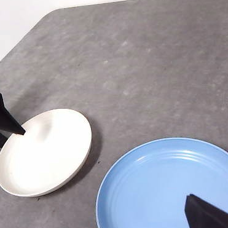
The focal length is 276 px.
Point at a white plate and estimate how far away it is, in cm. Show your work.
Pixel: (45, 152)
Opposite edges: (5, 191), (84, 116)
Span in the image = sqrt((84 - 5)**2 + (191 - 116)**2) = 109 px
Physical span ~ 19.7 cm
Depth = focal length * physical span / span in the image = 276 * 19.7 / 109 = 49.9 cm
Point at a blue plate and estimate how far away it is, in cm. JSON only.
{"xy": [177, 208], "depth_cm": 36.7}
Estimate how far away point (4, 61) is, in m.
0.884
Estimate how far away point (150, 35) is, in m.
0.648
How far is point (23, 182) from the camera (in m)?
0.508
